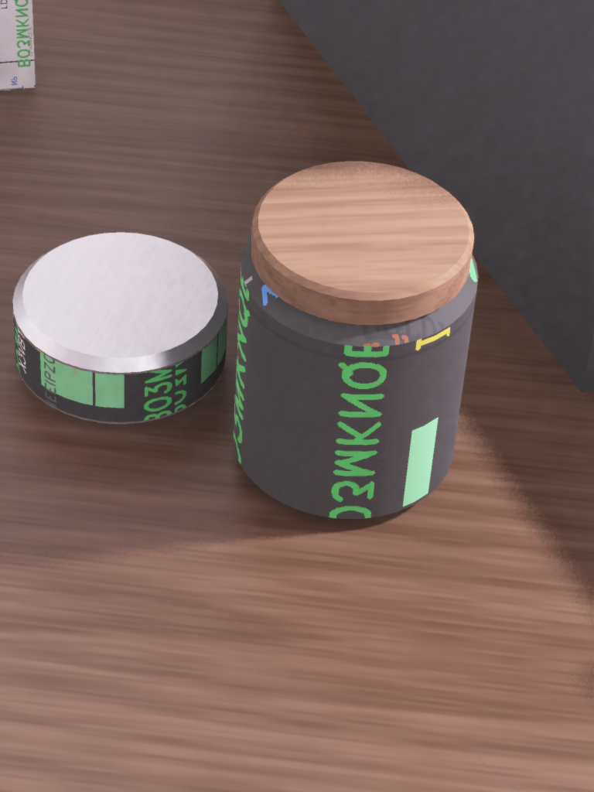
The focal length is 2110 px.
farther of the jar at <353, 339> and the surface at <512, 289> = the surface at <512, 289>
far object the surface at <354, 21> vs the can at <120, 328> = the surface at <354, 21>
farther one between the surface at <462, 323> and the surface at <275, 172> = the surface at <275, 172>
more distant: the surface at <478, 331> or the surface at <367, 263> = the surface at <478, 331>
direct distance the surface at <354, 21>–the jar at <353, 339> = 293mm
